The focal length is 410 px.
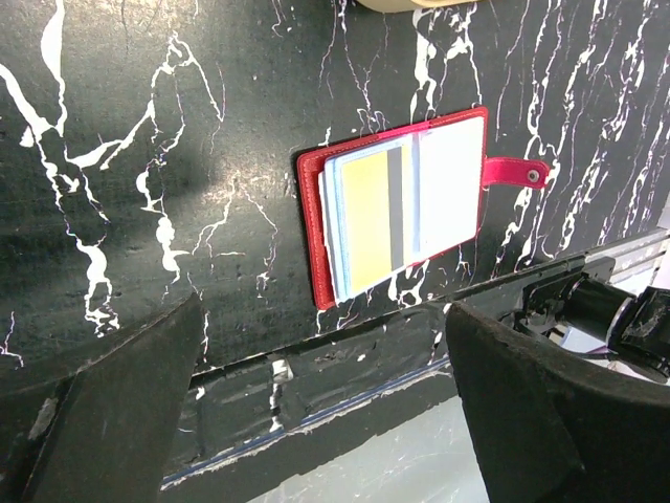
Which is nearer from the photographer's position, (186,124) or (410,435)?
(186,124)

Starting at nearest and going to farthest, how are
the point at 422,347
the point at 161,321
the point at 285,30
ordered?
the point at 161,321 < the point at 285,30 < the point at 422,347

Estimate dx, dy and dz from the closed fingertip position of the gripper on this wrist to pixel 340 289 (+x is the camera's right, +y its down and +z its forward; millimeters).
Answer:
(10, 4, 114)

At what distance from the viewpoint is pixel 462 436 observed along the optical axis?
47.6 centimetres

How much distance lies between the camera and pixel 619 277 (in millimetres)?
583

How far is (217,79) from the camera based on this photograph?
189 millimetres

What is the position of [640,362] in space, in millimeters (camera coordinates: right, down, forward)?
(309, 106, 401)

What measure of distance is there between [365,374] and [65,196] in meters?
0.248

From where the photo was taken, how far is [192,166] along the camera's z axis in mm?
197

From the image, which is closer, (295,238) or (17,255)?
(17,255)

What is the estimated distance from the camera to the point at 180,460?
259 millimetres

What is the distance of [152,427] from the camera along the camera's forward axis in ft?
0.356

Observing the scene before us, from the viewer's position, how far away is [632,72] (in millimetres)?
403

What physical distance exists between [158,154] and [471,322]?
151 millimetres

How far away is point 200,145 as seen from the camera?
19.6 centimetres

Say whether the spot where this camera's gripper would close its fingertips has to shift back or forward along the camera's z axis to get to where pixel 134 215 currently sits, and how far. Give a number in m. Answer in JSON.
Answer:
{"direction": "forward", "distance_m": 0.041}

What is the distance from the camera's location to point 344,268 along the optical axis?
25.9 centimetres

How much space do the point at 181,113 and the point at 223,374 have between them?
0.155 m

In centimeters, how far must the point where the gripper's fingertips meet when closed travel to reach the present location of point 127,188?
10.7

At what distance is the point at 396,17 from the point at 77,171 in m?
0.185

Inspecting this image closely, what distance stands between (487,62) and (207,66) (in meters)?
0.199

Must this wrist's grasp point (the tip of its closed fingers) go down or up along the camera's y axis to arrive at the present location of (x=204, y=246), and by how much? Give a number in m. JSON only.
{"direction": "up", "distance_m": 0.023}

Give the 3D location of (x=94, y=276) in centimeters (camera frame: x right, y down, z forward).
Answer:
(-10.8, 1.0, 18.9)

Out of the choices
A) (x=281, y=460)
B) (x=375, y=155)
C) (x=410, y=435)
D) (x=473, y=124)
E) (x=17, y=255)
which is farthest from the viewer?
(x=410, y=435)

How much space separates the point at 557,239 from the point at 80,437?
1.528 ft

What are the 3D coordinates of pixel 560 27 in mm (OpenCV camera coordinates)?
(182, -176, 316)

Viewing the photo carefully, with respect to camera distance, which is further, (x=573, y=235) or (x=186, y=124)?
(x=573, y=235)
